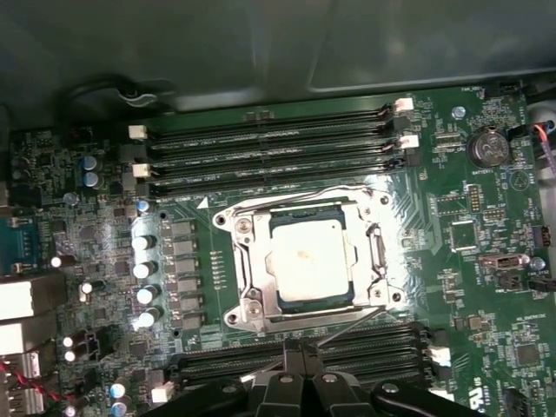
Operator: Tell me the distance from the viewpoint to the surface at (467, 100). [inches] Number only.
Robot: 8.1
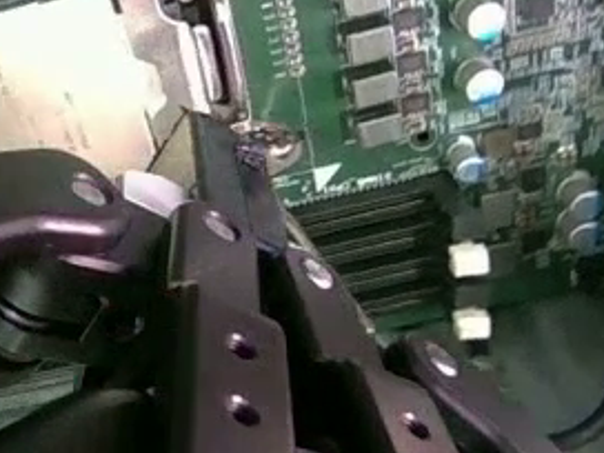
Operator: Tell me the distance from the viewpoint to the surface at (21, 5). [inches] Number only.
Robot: 6.5
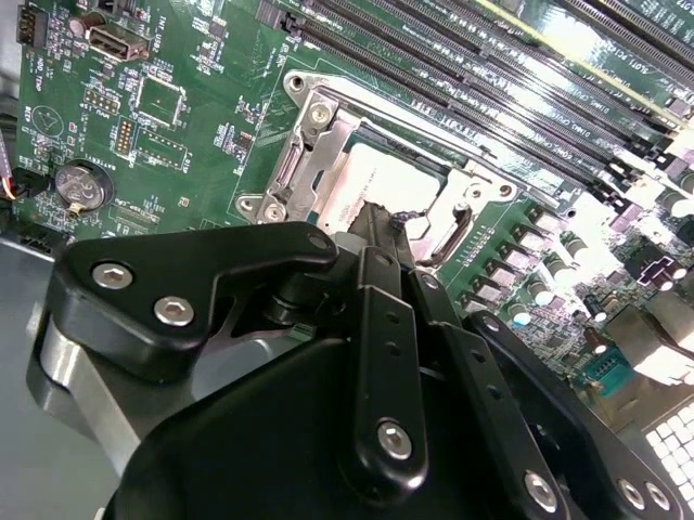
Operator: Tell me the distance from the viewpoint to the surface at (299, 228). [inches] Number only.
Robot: 4.4
